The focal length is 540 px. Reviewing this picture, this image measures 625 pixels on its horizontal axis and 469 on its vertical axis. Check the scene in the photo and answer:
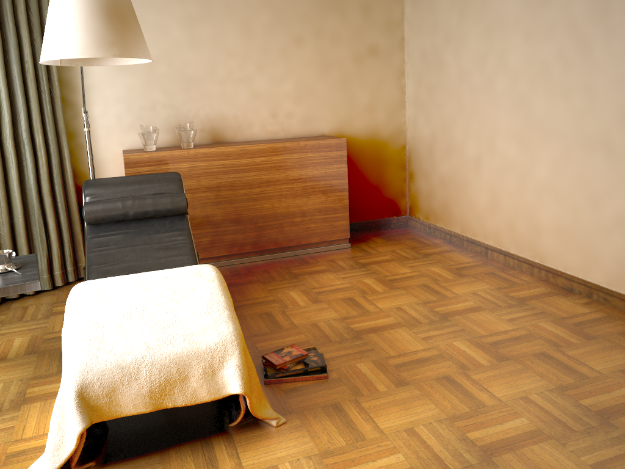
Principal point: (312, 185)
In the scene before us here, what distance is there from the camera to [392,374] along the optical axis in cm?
238

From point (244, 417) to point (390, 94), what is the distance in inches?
133

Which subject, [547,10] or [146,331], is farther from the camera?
[547,10]

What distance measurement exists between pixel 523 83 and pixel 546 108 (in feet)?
0.84

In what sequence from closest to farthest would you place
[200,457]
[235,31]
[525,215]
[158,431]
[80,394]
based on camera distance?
[80,394]
[200,457]
[158,431]
[525,215]
[235,31]

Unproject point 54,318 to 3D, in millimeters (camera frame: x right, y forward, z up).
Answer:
(-1534, 3200, -786)

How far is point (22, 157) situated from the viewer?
3.53 m

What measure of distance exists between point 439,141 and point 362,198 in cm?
88

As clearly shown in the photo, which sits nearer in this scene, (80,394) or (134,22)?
(80,394)

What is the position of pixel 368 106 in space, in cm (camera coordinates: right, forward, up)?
(50, 477, 70)

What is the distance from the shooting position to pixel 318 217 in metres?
4.27

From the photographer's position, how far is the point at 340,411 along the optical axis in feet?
6.95

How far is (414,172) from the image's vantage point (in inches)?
192

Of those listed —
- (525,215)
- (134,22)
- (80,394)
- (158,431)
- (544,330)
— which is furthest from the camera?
(525,215)

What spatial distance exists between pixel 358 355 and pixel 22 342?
5.89 feet

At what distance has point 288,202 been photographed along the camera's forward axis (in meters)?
4.17

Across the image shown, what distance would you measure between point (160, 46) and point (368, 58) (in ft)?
5.75

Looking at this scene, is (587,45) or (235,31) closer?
(587,45)

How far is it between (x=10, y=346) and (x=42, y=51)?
1623 mm

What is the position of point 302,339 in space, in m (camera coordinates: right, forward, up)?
(-0.05, 2.77, -0.79)

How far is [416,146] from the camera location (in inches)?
189

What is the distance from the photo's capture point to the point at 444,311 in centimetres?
304

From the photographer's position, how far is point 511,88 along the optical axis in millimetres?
3581
